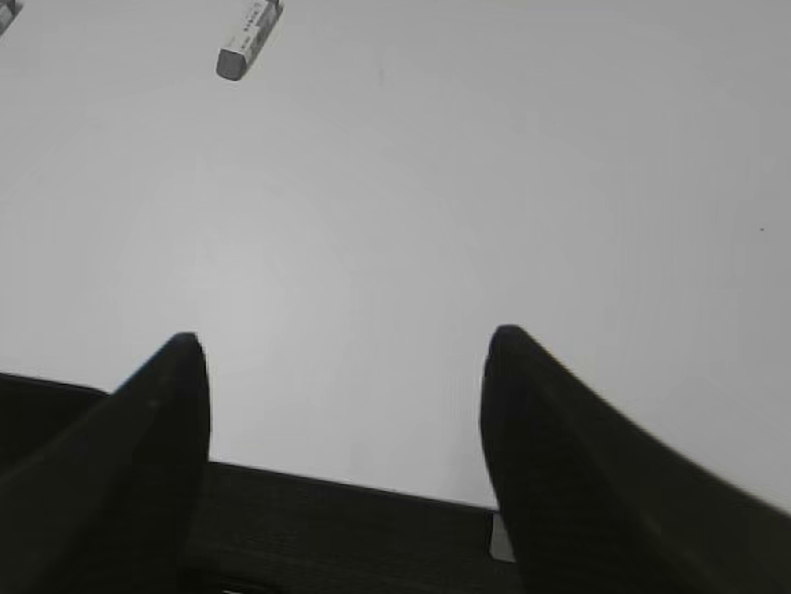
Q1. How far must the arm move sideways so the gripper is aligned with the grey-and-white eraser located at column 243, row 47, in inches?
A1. left by 2.2

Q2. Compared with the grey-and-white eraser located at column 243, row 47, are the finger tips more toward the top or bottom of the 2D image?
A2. bottom

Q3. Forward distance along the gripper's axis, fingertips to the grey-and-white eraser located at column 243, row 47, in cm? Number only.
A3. 31.9

